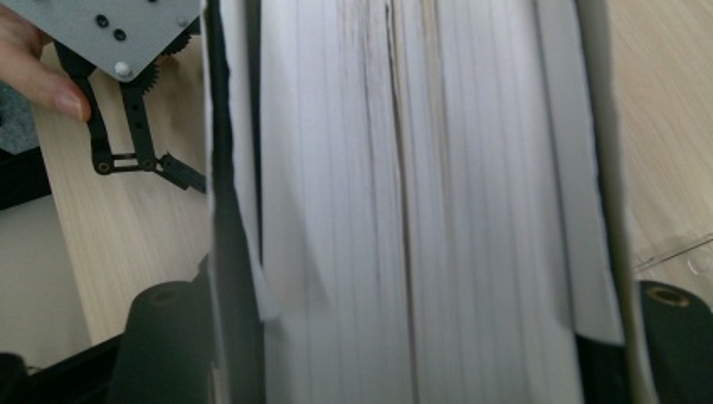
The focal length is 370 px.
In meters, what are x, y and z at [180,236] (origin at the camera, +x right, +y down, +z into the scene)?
(-0.123, 0.025, 0.257)

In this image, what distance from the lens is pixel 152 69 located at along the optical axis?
0.668ft

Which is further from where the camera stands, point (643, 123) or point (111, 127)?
point (111, 127)

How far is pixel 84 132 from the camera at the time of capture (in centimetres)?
27.4

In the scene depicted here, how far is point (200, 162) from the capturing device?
0.27m

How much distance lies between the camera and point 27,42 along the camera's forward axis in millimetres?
185

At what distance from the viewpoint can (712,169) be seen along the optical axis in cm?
24.3

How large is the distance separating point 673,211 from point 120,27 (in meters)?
0.34

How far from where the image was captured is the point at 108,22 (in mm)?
168

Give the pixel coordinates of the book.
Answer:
[421,169]

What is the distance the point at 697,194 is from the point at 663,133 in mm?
45

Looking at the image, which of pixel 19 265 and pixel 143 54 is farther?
pixel 19 265

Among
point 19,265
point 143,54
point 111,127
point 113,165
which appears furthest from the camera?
point 19,265

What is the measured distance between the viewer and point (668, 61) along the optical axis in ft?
0.85

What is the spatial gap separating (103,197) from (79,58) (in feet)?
0.37

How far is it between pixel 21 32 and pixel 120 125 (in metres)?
0.10

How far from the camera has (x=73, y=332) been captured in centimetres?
34.4

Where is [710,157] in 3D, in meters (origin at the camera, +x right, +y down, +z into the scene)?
(0.238, -0.030, 0.244)
